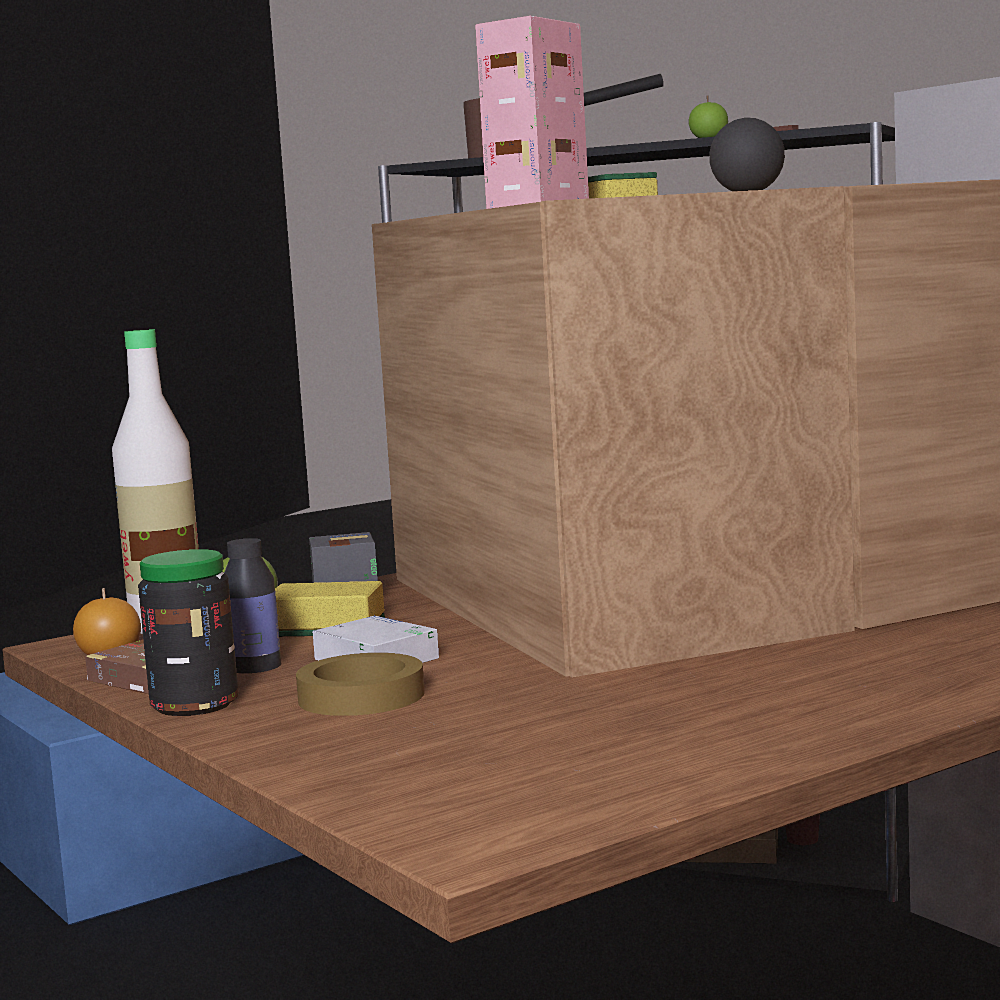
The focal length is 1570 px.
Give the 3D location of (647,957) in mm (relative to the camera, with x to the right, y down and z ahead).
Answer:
(217, 672, 2301)

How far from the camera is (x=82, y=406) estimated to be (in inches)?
210.65

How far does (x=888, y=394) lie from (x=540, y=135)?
1.349ft

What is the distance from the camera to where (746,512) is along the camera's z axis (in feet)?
4.462

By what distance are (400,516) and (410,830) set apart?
760 mm

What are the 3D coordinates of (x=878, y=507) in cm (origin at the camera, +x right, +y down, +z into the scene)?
(33.9, 0.7, 140.1)

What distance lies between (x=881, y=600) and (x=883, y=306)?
0.264 metres

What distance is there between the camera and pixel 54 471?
5222mm

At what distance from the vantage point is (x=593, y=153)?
2.440 m

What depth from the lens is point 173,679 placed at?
1.263 m

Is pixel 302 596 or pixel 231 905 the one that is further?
pixel 231 905

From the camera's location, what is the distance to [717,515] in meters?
1.350

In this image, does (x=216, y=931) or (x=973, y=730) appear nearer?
(x=973, y=730)

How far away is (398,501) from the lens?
172.3 centimetres

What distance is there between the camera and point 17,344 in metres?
5.053

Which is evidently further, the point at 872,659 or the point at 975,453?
the point at 975,453

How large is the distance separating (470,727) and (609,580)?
0.199 meters
